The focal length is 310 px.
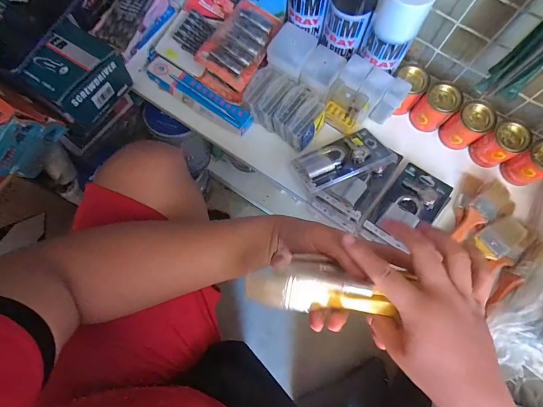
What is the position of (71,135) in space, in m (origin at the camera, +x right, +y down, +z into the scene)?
(-0.319, -0.109, 0.498)

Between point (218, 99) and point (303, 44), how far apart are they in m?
0.161

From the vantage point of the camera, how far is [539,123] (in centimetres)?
51.5

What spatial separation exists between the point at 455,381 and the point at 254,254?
0.708 feet

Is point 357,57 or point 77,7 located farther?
point 77,7

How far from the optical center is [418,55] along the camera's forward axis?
53.7 cm

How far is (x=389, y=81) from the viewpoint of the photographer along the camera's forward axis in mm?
447

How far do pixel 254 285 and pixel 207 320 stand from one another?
18.6cm

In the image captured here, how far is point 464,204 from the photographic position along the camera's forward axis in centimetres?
49.8

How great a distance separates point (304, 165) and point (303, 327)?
0.474 metres

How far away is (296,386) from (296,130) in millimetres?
615

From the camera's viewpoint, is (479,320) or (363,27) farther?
(363,27)

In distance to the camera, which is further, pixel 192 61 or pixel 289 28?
pixel 192 61

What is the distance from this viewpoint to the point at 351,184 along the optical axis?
476mm

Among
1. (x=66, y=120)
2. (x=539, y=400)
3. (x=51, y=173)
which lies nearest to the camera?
(x=66, y=120)

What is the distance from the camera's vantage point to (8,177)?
0.441m

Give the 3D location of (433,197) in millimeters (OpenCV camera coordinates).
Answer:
(250, -9, 483)

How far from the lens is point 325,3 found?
0.443 metres

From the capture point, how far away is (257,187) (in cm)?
81.5

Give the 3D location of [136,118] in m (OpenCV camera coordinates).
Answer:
(-0.272, -0.172, 0.629)

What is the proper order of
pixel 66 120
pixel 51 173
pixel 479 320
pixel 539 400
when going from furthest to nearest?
pixel 539 400
pixel 51 173
pixel 66 120
pixel 479 320

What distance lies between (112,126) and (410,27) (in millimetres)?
513

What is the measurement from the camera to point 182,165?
427 mm
